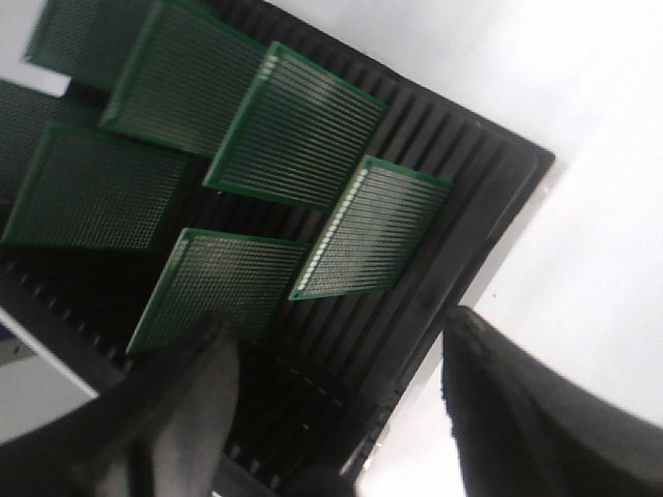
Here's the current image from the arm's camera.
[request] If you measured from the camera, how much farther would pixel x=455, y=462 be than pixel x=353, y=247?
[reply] 0.063 metres
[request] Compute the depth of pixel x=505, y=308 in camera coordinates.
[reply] 0.255 metres
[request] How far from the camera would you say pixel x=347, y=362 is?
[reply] 0.257 metres
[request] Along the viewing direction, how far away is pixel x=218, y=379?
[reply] 0.109 metres
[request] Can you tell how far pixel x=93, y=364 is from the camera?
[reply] 0.211 metres
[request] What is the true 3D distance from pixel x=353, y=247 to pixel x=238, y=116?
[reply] 0.067 metres
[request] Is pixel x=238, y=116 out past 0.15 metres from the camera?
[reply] yes
